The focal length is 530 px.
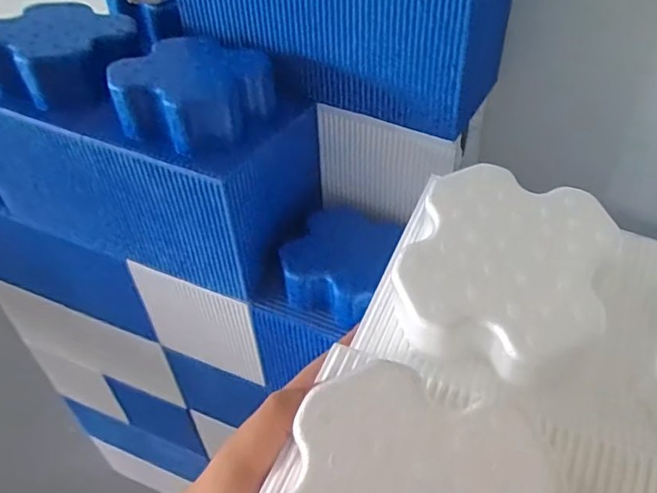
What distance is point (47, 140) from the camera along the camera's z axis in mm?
560

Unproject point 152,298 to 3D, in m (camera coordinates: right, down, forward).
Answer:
(-0.189, 0.060, 0.662)

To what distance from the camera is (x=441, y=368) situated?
12.00 inches

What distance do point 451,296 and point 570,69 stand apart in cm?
40.9

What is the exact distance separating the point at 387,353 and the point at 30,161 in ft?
1.483

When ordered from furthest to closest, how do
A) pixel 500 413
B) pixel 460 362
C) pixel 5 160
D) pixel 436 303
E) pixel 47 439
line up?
pixel 47 439, pixel 5 160, pixel 460 362, pixel 436 303, pixel 500 413

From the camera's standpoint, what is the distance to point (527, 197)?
0.991 ft

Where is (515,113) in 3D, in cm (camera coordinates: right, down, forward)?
(22.5, -15.9, 60.9)

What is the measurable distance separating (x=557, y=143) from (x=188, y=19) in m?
0.423

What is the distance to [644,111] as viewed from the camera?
20.92 inches

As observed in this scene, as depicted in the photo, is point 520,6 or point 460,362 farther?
point 520,6

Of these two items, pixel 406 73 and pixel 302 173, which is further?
pixel 302 173

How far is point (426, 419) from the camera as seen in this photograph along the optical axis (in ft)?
0.735

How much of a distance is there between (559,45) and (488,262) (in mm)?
383

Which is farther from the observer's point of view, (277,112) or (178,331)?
(178,331)

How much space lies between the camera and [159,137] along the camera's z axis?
1.638ft

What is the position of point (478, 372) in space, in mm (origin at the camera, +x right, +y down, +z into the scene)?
(90, 75, 306)

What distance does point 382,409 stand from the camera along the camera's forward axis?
0.231 meters

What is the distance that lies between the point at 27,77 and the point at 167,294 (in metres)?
0.249

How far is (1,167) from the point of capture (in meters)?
0.643

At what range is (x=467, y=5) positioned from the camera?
0.424m

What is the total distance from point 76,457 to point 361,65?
156.8cm

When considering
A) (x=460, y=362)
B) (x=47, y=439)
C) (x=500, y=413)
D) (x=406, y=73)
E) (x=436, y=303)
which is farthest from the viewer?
(x=47, y=439)
